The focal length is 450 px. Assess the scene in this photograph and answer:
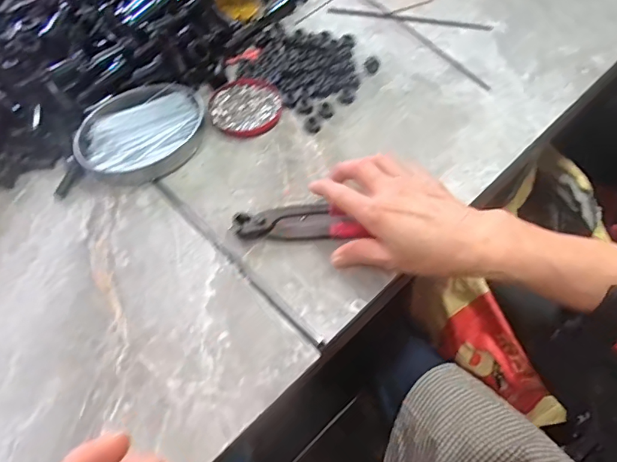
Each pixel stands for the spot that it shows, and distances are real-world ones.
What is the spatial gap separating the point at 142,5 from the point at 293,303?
0.40m

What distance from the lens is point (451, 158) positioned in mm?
477

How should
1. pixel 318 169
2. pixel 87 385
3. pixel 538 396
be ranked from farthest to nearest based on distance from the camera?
pixel 538 396 → pixel 318 169 → pixel 87 385

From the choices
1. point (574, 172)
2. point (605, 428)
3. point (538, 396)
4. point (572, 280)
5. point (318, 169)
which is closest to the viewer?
point (572, 280)

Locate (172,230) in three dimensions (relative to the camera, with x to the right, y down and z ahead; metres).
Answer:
(-0.131, 0.000, 0.438)

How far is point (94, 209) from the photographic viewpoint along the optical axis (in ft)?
1.49

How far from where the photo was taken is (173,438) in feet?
1.10

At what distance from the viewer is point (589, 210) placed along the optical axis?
68.5cm

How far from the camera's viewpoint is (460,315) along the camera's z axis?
0.63 meters

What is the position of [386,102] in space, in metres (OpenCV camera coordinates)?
(0.090, -0.149, 0.525)

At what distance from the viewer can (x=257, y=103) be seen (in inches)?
20.50

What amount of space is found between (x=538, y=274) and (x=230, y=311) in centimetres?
24.4

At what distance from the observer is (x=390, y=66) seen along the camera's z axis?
0.55m

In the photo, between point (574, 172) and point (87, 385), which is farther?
point (574, 172)

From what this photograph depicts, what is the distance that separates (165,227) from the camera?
441mm

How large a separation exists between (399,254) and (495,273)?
2.83 inches

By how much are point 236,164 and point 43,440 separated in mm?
293

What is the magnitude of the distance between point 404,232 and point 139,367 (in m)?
0.24

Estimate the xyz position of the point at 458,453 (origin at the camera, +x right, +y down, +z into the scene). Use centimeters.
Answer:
(17.5, 26.1, 53.2)

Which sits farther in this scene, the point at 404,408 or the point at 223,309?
the point at 404,408

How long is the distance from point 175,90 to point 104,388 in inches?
12.68

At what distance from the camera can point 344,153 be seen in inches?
18.82

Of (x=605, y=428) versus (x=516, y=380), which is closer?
(x=516, y=380)
